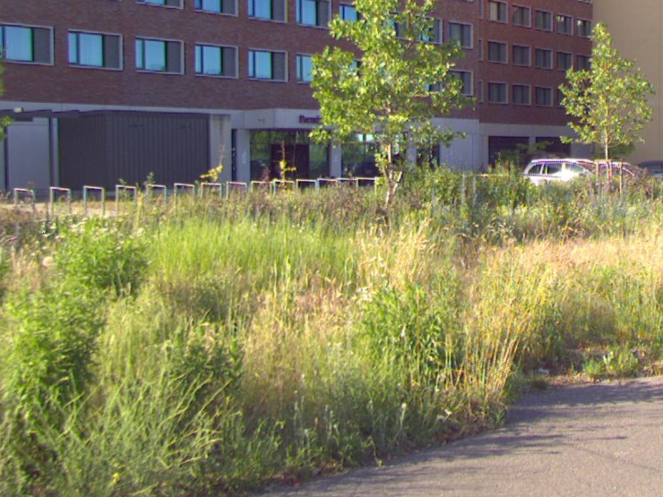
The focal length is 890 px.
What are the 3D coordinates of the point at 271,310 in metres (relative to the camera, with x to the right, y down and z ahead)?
(-0.44, 0.44, 6.71)

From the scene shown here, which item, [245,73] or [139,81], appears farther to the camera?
[245,73]

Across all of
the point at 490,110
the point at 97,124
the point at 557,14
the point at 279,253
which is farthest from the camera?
the point at 557,14

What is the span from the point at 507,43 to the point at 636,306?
201 ft

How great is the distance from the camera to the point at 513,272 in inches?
297

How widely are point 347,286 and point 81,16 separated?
34.0 m

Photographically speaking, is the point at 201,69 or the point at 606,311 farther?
the point at 201,69

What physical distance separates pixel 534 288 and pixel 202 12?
38.4 m

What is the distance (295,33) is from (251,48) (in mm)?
2952

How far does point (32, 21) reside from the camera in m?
37.0

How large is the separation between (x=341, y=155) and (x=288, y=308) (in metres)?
43.2

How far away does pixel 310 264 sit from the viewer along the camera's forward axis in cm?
830

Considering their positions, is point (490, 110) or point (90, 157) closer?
point (90, 157)

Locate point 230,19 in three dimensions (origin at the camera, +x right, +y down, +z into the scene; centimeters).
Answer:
(-502, -1097, 4389)

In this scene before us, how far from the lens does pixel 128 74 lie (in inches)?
1581

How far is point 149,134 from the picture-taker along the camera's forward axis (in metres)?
32.9

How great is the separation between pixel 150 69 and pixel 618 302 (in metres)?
35.3

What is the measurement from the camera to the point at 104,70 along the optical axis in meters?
39.3

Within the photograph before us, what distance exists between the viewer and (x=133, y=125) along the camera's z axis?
3228cm

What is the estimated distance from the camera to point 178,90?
42086 millimetres

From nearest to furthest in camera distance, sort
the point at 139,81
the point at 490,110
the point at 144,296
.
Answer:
the point at 144,296 < the point at 139,81 < the point at 490,110

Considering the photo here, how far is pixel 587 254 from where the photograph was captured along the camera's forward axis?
1044 cm

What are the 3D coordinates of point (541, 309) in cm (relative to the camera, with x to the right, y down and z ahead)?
(159, 44, 670)
